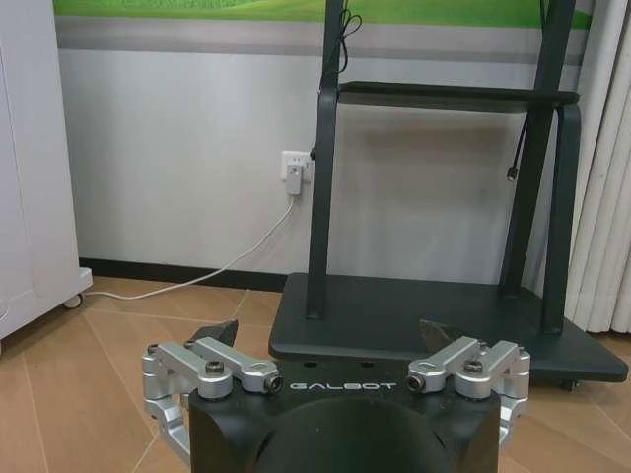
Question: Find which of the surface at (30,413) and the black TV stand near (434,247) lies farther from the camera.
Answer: The black TV stand near (434,247).

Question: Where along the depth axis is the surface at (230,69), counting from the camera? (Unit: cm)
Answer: About 107.6 centimetres from the camera.

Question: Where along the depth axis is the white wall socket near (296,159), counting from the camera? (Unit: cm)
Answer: The white wall socket near (296,159) sits about 111.3 centimetres away.

